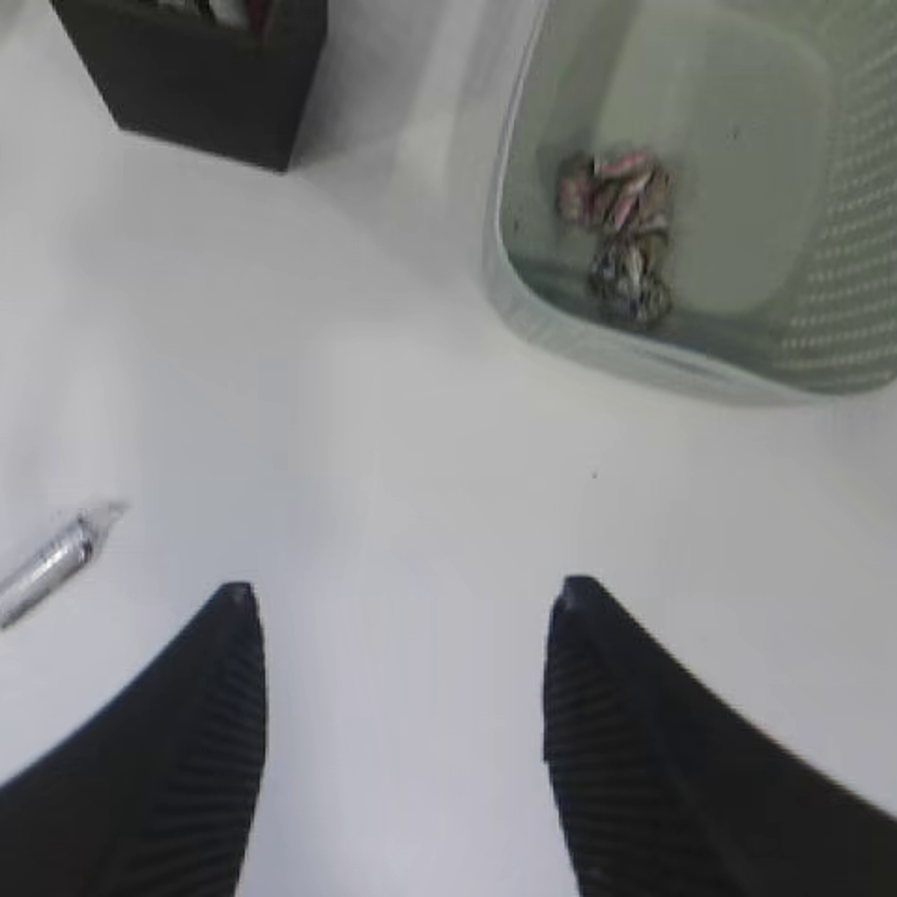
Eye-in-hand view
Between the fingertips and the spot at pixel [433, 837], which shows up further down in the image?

The spot at pixel [433, 837].

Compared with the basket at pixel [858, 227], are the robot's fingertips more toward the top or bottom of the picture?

Bottom.

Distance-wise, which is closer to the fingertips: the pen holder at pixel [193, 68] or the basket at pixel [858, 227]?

The pen holder.

